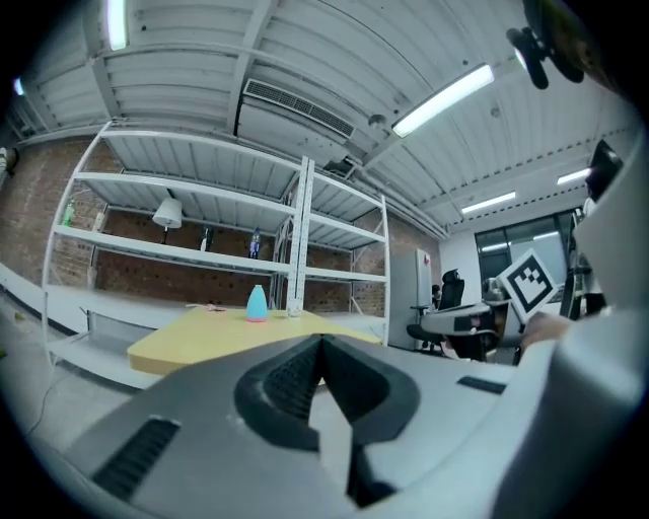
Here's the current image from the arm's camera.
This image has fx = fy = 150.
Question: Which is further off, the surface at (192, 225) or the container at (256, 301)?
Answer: The surface at (192, 225).

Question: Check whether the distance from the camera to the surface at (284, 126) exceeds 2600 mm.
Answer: No.

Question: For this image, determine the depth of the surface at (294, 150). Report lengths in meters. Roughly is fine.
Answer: 1.70 m.

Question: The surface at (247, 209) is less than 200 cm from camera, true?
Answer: Yes.

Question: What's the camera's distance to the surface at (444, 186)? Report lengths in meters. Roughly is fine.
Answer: 2.43 m.

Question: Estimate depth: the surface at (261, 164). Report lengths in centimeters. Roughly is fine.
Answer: 112 cm.

